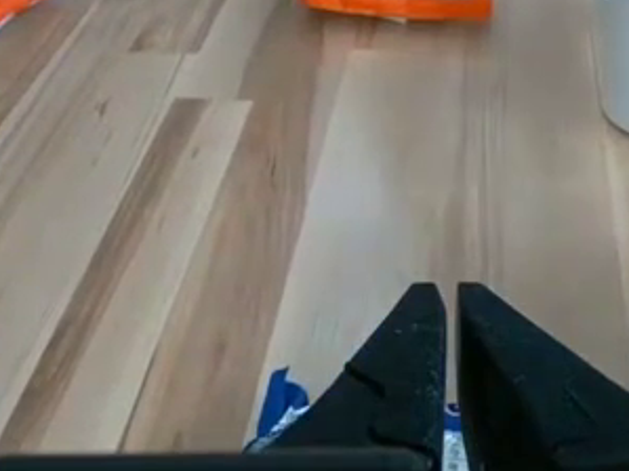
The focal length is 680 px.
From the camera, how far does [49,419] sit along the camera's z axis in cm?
26.2

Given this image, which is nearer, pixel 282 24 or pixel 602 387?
pixel 602 387

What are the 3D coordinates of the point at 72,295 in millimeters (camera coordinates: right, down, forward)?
(-99, 24, 297)

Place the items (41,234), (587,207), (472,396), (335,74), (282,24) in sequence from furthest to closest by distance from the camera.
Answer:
(282,24) > (335,74) > (41,234) > (587,207) > (472,396)

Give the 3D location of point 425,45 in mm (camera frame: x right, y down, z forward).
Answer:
(64, -108, 377)

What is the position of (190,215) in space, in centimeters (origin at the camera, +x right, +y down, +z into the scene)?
(-5.5, -0.9, 31.7)

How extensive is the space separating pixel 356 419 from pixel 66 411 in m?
0.224

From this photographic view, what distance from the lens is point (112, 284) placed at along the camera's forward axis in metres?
0.298

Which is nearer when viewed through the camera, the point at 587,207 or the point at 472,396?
the point at 472,396

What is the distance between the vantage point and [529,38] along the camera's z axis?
0.368 m

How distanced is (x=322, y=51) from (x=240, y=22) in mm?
62

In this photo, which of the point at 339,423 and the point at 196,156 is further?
the point at 196,156

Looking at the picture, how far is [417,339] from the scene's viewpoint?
0.266 ft

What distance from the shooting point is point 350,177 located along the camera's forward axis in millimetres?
319

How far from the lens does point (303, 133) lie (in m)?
0.343

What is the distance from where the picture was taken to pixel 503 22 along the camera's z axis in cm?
38.2

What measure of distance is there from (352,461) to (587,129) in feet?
1.038

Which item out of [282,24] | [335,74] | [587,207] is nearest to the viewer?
[587,207]

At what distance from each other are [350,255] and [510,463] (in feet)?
0.717

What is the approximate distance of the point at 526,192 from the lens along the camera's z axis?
0.298m

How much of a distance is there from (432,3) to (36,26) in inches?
9.77

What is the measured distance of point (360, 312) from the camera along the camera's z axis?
27.1 centimetres

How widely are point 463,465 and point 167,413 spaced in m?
0.112
